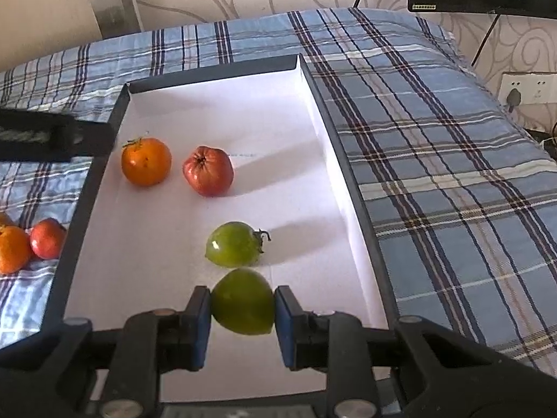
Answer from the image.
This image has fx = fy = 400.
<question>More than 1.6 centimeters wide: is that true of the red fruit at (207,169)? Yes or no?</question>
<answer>yes</answer>
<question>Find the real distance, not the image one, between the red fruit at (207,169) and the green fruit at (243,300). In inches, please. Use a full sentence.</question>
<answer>A straight line from the red fruit at (207,169) to the green fruit at (243,300) would be 5.7 inches long.</answer>
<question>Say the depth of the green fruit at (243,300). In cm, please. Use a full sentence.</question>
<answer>The camera sees the green fruit at (243,300) at a depth of 13.0 centimeters.</answer>
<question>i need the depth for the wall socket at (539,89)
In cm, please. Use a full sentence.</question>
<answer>From the lens, the wall socket at (539,89) is about 72.0 centimeters away.</answer>
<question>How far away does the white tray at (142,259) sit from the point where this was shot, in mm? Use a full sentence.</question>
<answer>In camera coordinates, the white tray at (142,259) has a depth of 256 millimeters.</answer>
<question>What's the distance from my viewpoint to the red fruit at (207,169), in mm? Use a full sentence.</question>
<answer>The camera is separated from the red fruit at (207,169) by 262 millimeters.</answer>
